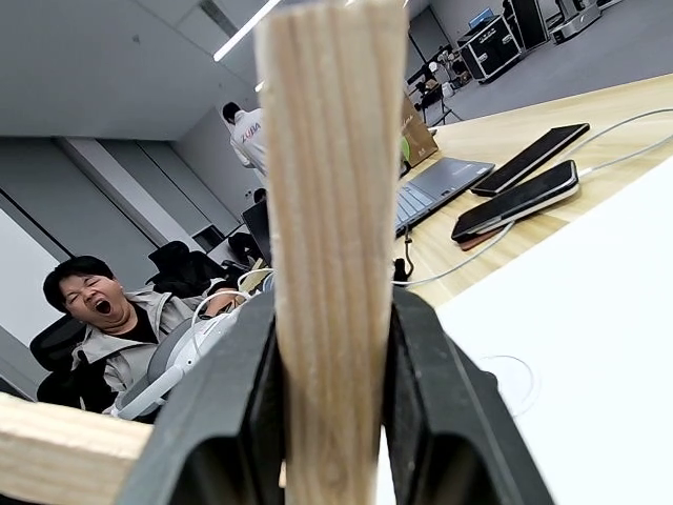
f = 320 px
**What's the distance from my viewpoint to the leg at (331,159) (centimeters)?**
6.0 cm

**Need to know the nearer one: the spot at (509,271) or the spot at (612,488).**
the spot at (612,488)

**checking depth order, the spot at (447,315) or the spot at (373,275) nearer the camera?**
the spot at (373,275)

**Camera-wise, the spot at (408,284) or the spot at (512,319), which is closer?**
the spot at (512,319)

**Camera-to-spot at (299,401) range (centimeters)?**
7.1 cm

